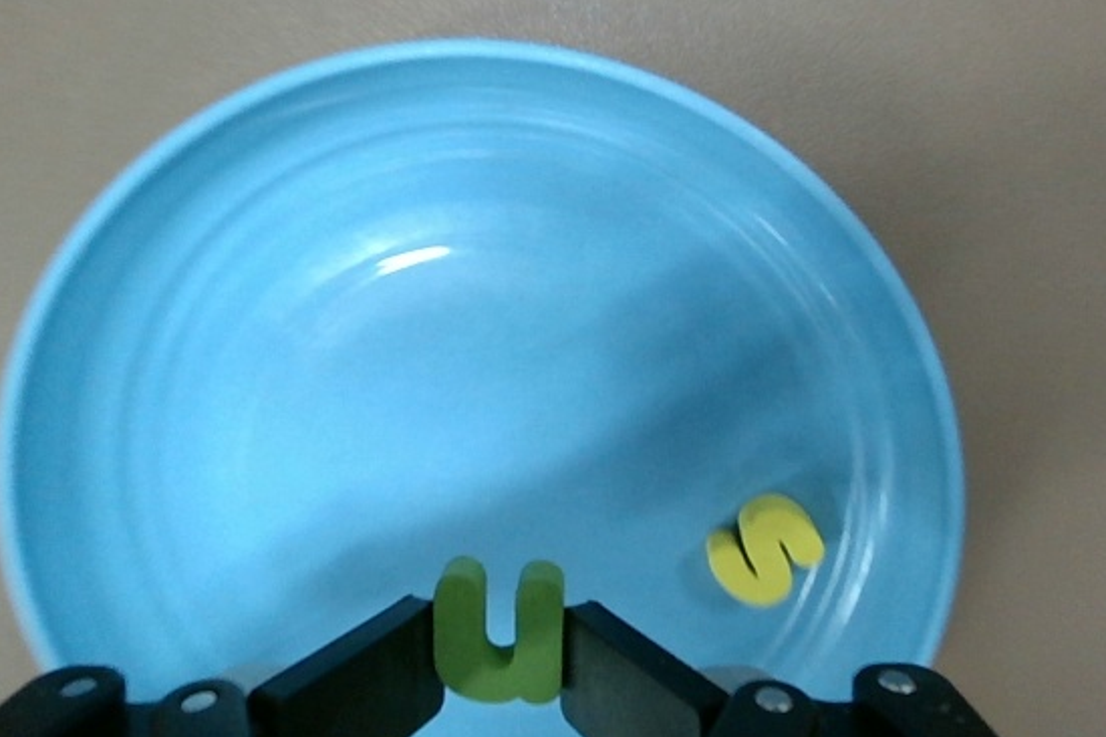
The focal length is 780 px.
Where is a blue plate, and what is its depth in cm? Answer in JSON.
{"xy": [502, 305], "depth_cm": 17.0}
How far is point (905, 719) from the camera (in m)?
0.093
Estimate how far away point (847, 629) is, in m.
0.172
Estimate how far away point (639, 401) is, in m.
0.173
